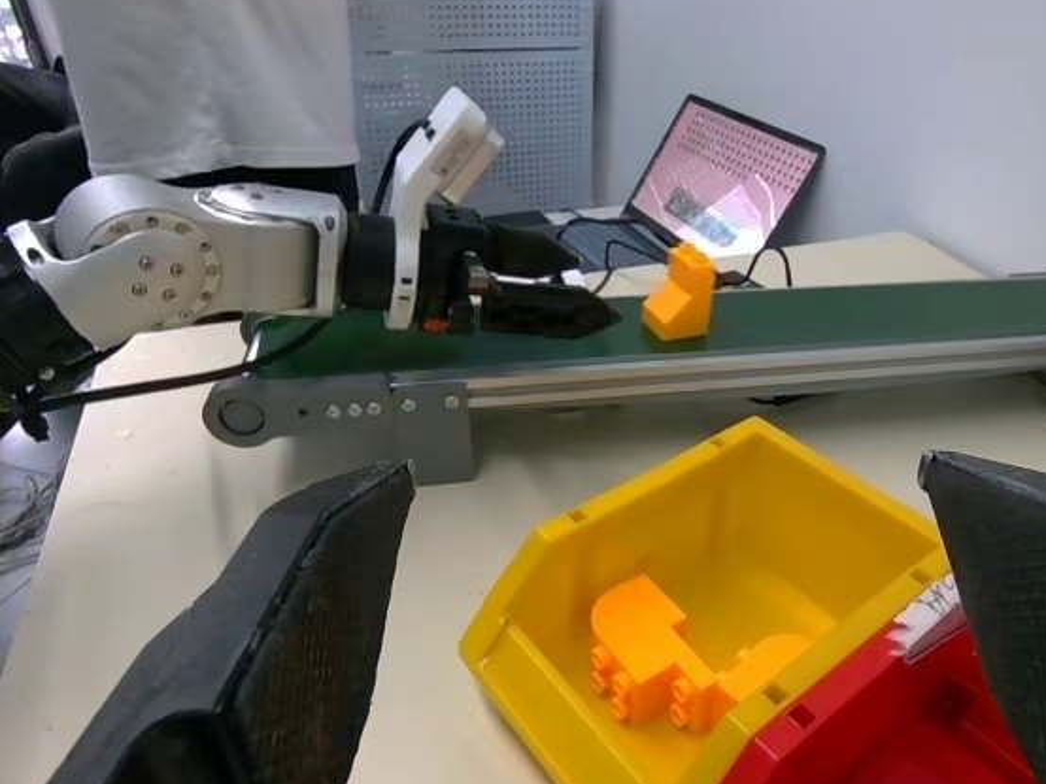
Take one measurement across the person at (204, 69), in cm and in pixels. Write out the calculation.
True size ~ 30.6 cm
Edges: (68, 69), (352, 69)
Size in the image = 352 - 68 = 284 px
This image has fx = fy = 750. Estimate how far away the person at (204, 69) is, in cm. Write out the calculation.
Depth = focal length * true size / size in the image = 750 * 30.6 / 284 = 80.8 cm
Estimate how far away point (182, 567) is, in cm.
37.8
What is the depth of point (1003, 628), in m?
0.083
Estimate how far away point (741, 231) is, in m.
1.100
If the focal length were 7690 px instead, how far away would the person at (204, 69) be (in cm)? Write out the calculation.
Depth = focal length * true size / size in the image = 7690 * 30.6 / 284 = 828.6 cm
